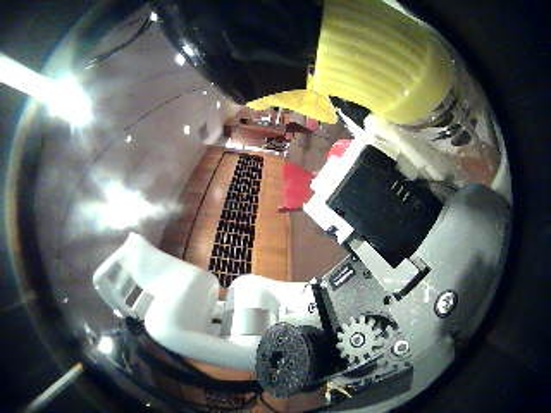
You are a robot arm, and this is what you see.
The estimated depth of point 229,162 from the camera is 3.16 m.
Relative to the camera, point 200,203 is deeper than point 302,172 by 1.34 m.
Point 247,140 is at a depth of 3.83 m.
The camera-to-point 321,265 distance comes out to 1.43 m.
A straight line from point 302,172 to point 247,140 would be 3.39 m long.
